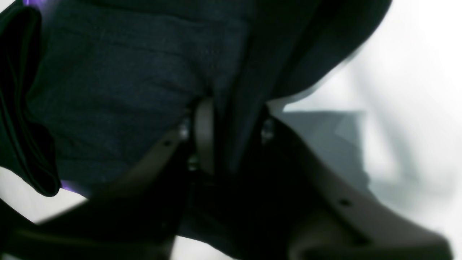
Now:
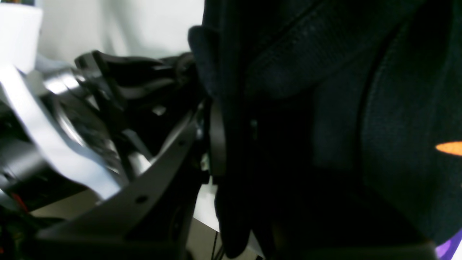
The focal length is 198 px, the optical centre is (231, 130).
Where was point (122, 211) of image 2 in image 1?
on the gripper
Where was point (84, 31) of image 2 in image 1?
out of view
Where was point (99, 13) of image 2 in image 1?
out of view
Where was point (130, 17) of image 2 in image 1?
out of view
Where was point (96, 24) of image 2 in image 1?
out of view
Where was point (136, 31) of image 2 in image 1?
out of view
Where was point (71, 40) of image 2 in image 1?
out of view
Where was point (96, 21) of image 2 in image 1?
out of view
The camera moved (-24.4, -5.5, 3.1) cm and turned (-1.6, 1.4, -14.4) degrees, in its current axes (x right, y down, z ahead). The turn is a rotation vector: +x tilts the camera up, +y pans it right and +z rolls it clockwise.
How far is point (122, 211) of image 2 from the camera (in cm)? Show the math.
Same point in image 1: it moves with the camera, so can't triangulate
Depth by eye ~ 5.2 cm
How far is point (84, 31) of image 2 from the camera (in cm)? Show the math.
Same point in image 1: out of view, so can't triangulate
Depth by eye ~ 23.5 cm
